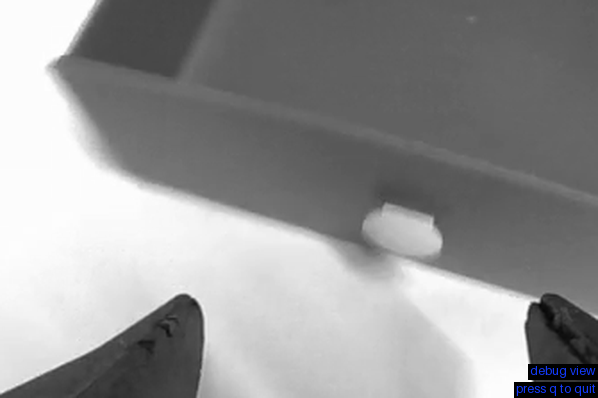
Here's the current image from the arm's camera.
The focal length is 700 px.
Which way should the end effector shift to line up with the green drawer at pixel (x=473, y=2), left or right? Right
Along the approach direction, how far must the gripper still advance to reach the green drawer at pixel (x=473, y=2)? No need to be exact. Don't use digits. Six inches
